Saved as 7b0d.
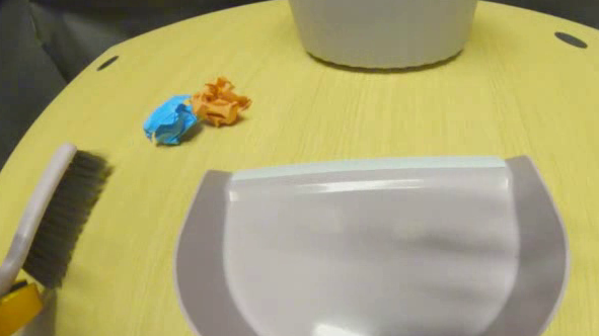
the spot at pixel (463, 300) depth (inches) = 5.4
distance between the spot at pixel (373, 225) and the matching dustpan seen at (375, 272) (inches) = 1.3
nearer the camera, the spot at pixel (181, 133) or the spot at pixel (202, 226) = spot at pixel (202, 226)
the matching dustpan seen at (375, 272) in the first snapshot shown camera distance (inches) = 6.4
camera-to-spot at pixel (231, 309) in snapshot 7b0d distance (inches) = 6.4
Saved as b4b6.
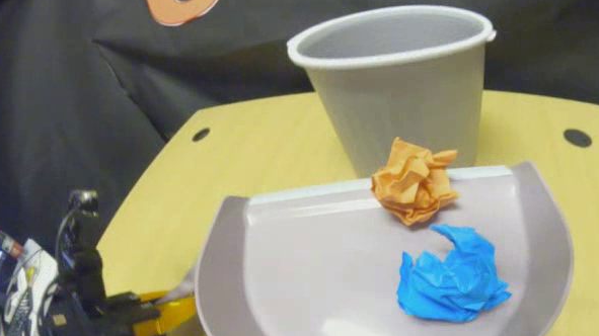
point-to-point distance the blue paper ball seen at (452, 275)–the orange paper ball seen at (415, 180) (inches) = 2.4
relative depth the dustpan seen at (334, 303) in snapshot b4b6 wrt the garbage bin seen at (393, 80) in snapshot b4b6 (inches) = -5.6
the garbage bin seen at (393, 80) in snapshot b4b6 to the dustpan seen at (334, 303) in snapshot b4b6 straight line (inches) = 9.2
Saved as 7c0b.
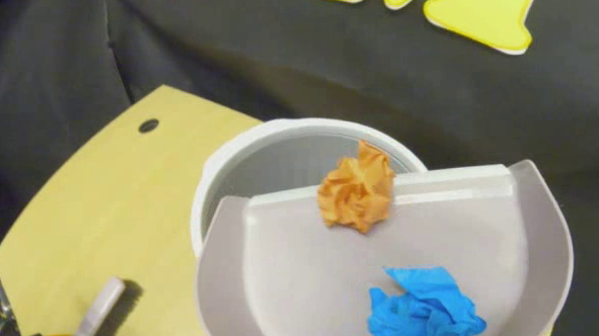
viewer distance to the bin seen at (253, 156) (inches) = 13.2
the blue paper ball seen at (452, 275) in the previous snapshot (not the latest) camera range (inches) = 5.3
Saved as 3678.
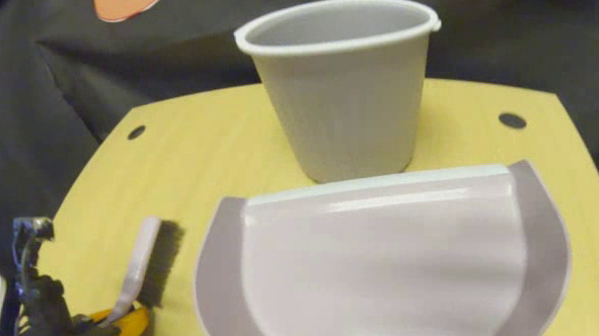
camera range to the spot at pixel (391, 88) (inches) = 12.9
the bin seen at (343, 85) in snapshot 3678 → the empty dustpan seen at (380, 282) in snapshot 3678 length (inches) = 9.0
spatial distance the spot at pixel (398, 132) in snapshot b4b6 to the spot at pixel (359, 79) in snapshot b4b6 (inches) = 3.2
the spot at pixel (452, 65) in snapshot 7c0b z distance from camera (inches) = 15.7
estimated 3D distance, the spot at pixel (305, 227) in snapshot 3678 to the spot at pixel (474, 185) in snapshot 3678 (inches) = 3.9
